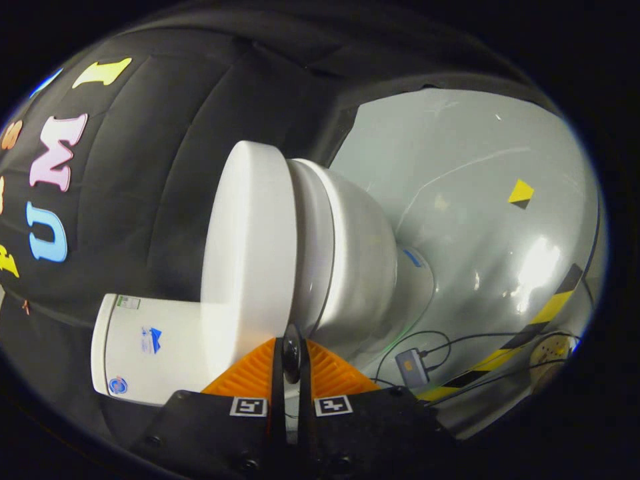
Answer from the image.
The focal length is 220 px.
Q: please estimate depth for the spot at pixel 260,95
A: Approximately 614 millimetres
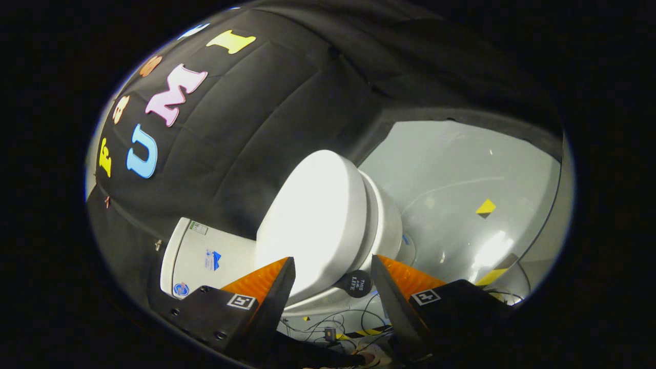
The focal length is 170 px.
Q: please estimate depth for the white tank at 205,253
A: Approximately 370 millimetres
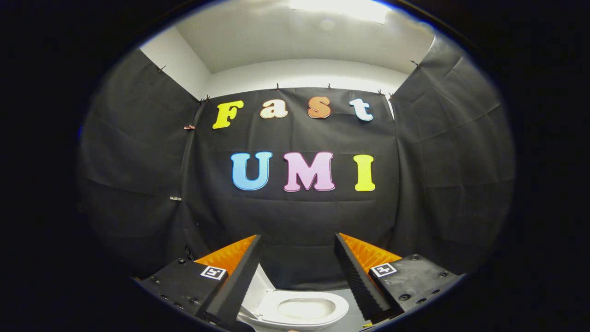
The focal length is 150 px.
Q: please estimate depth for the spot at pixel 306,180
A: Approximately 1095 millimetres
